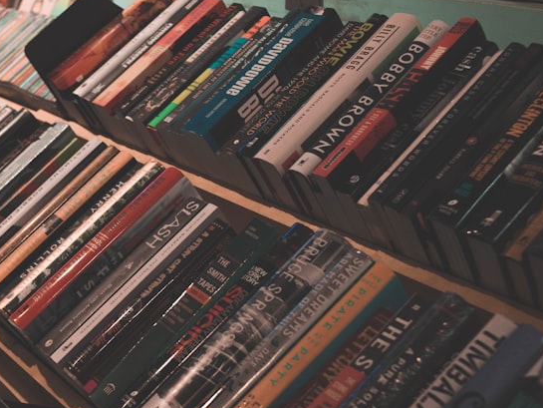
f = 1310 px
How far back from the lens is the red book spine located at (95,246)?
approximately 127.0 centimetres

How far back from the lens is the book located at (241,337)?
approximately 108.5 centimetres

Work out how long the red book spine located at (95,246) is.
approximately 21.7 centimetres

